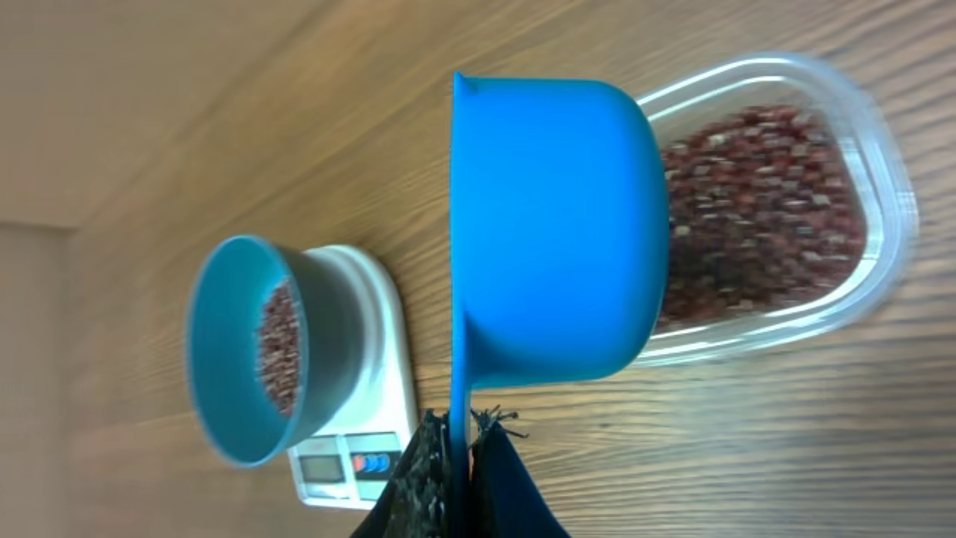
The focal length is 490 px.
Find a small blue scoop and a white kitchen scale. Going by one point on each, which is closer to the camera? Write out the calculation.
Small blue scoop: at (559, 186), depth ≈ 9.5 cm
White kitchen scale: at (344, 461), depth ≈ 40.6 cm
Compare the depths: 9.5 < 40.6
Closer: small blue scoop
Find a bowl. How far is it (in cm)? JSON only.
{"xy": [250, 432], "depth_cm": 38.6}
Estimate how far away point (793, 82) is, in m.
0.192
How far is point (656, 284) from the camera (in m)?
0.097
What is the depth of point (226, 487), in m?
0.549
